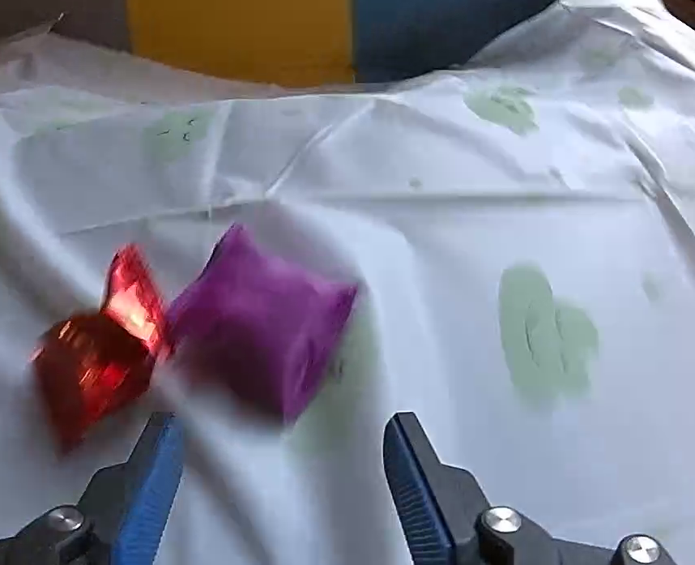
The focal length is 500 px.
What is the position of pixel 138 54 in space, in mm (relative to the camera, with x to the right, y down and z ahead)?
(-347, -395, 735)

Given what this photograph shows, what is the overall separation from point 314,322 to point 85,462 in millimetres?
97

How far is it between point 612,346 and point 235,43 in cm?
74.9

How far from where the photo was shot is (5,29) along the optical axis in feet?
2.22

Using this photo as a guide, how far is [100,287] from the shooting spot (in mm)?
200

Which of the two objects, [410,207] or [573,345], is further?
[410,207]

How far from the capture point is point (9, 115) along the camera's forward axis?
32.5 centimetres

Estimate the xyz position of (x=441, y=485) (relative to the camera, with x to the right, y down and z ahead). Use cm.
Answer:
(1.9, 3.8, 8.9)

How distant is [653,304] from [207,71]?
0.77 metres

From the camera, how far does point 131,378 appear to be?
160mm

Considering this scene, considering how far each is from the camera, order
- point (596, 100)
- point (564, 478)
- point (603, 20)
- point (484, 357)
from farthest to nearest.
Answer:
point (603, 20) > point (596, 100) > point (484, 357) > point (564, 478)

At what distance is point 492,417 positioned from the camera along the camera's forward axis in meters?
0.17

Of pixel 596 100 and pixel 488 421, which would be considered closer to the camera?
pixel 488 421

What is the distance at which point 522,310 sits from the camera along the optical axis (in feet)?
0.65

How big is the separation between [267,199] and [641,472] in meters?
0.20

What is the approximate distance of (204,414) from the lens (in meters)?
0.16

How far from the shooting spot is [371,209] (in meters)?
0.24

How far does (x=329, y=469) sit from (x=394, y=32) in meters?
0.74

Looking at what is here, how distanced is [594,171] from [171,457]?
263 millimetres

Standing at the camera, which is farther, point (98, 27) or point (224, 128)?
point (98, 27)

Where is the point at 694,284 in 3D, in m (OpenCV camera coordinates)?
(0.172, 0.000, 0.202)

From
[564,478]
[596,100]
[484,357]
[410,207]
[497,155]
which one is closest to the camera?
[564,478]

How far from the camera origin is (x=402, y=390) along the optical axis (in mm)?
172
